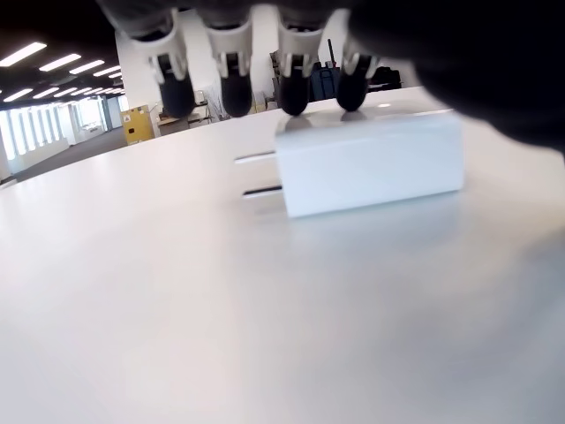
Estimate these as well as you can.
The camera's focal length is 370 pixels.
What's the z-distance of the point at x=212, y=92 from the camera?
[a] 22 feet
[b] 45 feet
a
